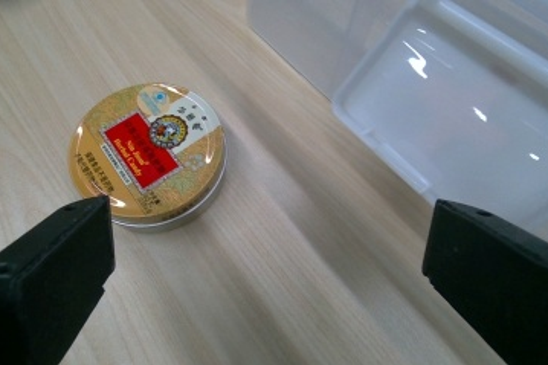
required jaw opening for the round tin = 6.9 centimeters.
the round tin depth (from camera) = 14.8 centimeters.
